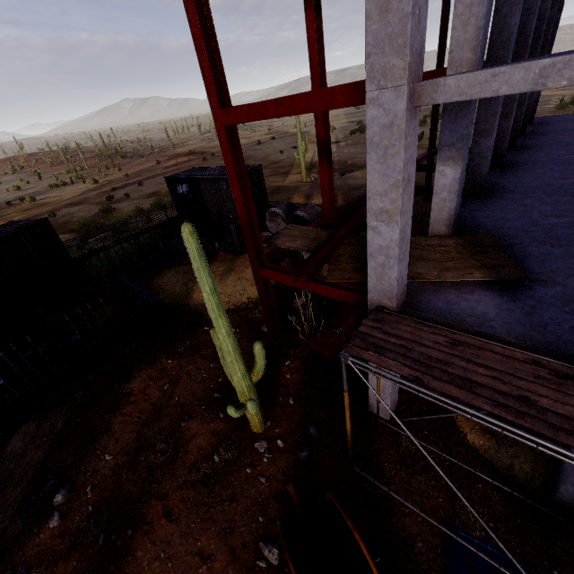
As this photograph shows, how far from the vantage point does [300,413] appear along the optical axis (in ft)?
28.5

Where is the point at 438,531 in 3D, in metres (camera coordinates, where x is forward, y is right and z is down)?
(5.93, 3.12, 5.05)

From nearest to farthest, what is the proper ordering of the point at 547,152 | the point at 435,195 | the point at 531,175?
the point at 435,195
the point at 531,175
the point at 547,152

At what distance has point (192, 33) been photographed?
580 centimetres

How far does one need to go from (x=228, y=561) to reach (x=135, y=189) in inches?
2498

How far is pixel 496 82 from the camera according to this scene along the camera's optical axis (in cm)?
355

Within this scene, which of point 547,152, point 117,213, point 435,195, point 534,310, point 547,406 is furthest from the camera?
point 117,213

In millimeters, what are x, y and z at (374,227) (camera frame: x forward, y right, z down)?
(5285, 1610, -1098)

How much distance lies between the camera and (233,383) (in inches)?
304

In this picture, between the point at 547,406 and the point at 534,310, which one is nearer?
the point at 547,406

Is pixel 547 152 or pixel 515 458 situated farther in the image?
pixel 547 152

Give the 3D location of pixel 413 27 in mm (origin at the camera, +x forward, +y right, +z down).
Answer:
(3650, 1614, -3302)

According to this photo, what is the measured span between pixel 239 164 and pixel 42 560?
1039 cm

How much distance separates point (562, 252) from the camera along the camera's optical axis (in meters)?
6.93

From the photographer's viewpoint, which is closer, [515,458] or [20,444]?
[515,458]

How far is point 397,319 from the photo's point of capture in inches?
217

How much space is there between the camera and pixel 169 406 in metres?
9.63

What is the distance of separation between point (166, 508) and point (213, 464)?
137 centimetres

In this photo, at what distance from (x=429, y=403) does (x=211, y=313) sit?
6.74 metres

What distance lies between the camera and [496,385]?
4.07 meters

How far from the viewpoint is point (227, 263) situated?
669 inches

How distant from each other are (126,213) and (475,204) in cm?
4547

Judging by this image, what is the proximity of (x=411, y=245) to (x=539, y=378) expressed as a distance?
15.2 ft
